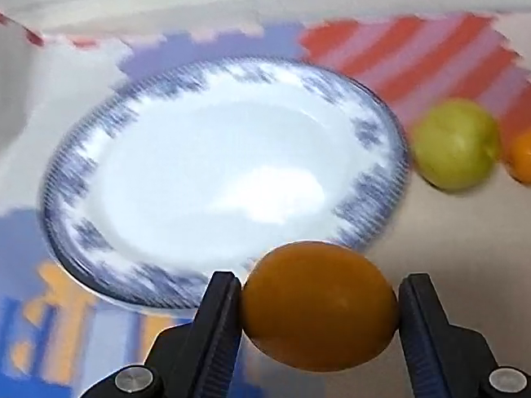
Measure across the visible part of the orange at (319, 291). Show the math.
Actual size: about 3.1 cm
Edges: (319, 241), (319, 373)
Size in pixels = 373 - 241 = 132 px
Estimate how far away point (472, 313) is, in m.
0.212
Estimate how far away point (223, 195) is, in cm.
27.6
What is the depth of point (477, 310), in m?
0.212
